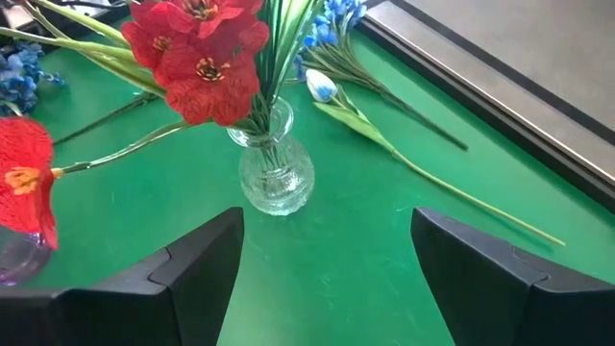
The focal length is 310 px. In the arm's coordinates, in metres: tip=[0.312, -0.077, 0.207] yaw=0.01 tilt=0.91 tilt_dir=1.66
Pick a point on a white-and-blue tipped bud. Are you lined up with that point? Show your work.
White-and-blue tipped bud: at (322, 87)
Spot straight below the gripper: (340, 307)
Offset right in the picture ≈ -0.008 m
Offset up in the picture ≈ 0.249 m
Picture right, in the arm's axes = (cos(yaw), sin(yaw)) = (cos(0.01), sin(0.01)) = (1.000, 0.010)
Picture up, in the arm's axes = (-sin(yaw), cos(yaw)) = (-0.010, 1.000)
Move = offset right × picture right + offset up × picture up = -0.008 × (1.000, 0.010) + 0.249 × (-0.010, 1.000) = (-0.010, 0.249) m
Target = tip + move = (0.312, -0.077) + (-0.010, 0.249) = (0.302, 0.172) m
Length of the move = √((-0.010)² + 0.249²) = 0.249 m
Lined up (within 0.02 m)? 0.249 ≥ 0.02, so no
